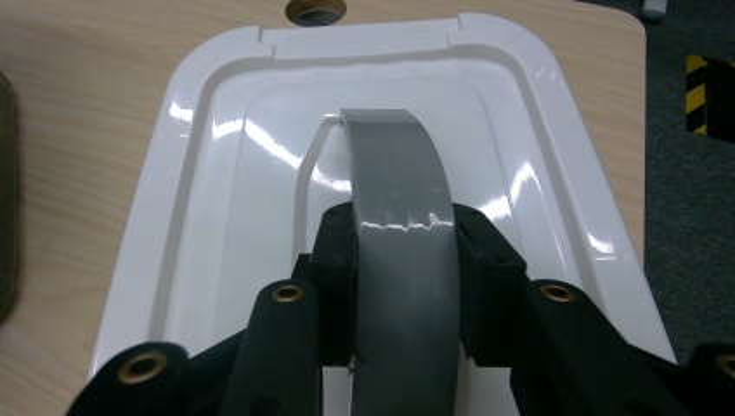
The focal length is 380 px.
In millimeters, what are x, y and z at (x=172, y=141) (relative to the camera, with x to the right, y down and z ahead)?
(-82, -28, 159)

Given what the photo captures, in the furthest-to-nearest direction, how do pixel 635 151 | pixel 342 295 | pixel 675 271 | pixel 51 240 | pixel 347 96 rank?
pixel 675 271 > pixel 635 151 > pixel 51 240 > pixel 347 96 > pixel 342 295

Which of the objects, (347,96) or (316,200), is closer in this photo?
(316,200)

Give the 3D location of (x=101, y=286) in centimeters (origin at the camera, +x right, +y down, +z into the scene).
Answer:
(-13.5, 4.0, 19.0)

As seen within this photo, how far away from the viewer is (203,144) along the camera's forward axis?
164mm

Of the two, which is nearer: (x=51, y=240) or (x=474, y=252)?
(x=474, y=252)

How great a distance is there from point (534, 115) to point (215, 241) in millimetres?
137

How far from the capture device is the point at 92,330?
17.9 centimetres

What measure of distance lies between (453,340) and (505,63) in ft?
0.454

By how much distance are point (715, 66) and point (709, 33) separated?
173 millimetres

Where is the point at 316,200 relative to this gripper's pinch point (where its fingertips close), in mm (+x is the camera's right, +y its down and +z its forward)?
(-28, -9, 32)

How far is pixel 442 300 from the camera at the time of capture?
7.9 centimetres

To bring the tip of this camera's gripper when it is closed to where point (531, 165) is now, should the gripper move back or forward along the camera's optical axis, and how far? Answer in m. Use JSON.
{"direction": "forward", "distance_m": 0.035}

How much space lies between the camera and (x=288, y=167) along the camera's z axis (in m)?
0.156

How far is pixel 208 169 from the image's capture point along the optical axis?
0.160 metres

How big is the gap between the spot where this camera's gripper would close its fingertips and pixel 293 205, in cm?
5.0

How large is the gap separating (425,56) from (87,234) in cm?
20.0

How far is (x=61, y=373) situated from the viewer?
0.557 feet

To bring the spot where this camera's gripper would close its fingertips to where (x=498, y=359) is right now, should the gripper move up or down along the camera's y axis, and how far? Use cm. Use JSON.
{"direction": "down", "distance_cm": 2.4}

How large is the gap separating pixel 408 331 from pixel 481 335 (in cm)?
1.4

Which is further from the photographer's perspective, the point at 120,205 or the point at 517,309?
the point at 120,205

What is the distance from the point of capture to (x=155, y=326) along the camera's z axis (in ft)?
0.365

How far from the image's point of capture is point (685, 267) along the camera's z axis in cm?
87.5

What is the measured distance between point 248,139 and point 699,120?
1386 mm

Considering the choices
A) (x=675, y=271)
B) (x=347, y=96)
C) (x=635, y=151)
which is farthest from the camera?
(x=675, y=271)

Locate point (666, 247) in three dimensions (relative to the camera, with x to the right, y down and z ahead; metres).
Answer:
(0.720, 0.095, 0.898)

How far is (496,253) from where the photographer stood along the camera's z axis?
74mm
